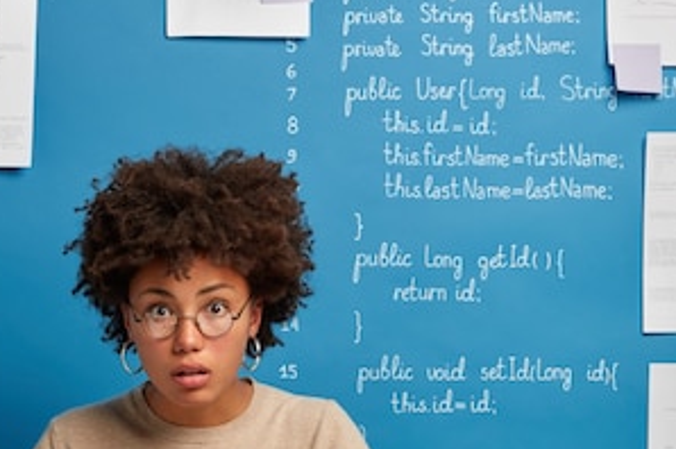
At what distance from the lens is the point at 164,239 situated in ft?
8.32

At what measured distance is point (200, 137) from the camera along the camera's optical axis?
10.8 feet

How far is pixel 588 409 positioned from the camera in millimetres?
3290

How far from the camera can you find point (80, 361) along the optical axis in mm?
3257

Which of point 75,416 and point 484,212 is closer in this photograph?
point 75,416

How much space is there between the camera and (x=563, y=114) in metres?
3.33

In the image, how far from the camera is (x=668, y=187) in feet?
10.9

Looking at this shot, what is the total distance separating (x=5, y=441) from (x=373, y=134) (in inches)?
34.1

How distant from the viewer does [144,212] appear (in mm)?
2590

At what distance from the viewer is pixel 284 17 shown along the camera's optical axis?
10.8ft

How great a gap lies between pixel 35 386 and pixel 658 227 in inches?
45.7

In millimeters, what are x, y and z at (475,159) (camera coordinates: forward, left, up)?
(3324, -248, 117)

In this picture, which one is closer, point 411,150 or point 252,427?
point 252,427

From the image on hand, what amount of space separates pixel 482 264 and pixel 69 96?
80 cm

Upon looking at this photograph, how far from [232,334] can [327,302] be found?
71cm

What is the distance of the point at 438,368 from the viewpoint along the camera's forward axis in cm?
328

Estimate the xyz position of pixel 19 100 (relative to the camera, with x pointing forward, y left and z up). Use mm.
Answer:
(3271, 575, 223)

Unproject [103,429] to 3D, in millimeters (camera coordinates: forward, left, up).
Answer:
(2733, 354, -310)

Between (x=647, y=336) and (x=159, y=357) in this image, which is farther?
(x=647, y=336)

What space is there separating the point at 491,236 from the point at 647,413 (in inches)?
16.7

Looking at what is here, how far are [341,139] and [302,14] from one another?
0.24m
